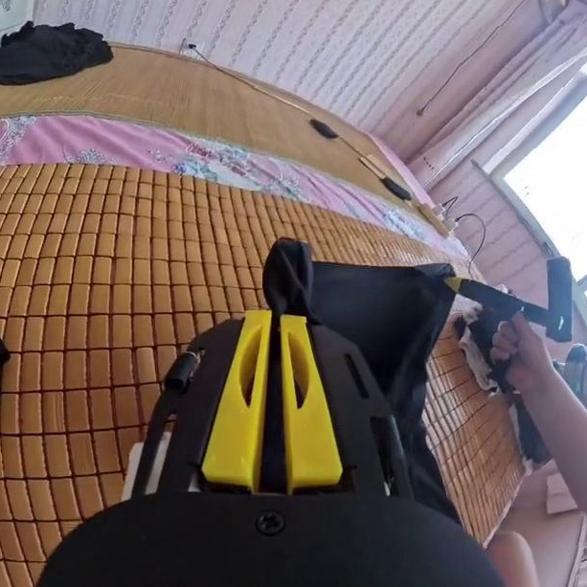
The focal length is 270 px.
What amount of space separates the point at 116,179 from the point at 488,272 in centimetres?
231.6

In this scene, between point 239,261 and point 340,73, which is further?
point 340,73

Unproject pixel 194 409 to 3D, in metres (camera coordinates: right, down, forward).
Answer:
(-0.029, 0.034, 0.072)

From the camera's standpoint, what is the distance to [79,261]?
29.9cm

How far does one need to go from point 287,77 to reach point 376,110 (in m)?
0.74

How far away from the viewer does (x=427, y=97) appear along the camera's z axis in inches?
65.77

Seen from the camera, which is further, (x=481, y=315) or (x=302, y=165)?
(x=302, y=165)

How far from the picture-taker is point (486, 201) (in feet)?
6.07

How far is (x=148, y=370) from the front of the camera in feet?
0.92

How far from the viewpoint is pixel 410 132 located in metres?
1.97

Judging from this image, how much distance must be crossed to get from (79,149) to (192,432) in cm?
62.6

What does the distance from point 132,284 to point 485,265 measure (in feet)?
7.56

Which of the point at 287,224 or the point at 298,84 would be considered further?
the point at 298,84

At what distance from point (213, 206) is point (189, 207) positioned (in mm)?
52

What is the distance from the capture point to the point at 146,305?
1.059 ft

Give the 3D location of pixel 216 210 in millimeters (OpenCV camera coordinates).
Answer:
(-148, -165, 503)

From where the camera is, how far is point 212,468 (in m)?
0.06

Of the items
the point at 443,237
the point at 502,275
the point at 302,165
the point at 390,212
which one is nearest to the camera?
the point at 302,165

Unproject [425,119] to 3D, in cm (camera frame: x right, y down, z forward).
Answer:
(111.5, -147.0, 185.5)

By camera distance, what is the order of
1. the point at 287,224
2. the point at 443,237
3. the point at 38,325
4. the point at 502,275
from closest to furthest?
the point at 38,325 → the point at 287,224 → the point at 443,237 → the point at 502,275

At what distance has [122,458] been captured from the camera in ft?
0.69

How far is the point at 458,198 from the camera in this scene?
2034mm

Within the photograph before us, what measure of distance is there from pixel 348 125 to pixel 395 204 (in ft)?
2.95
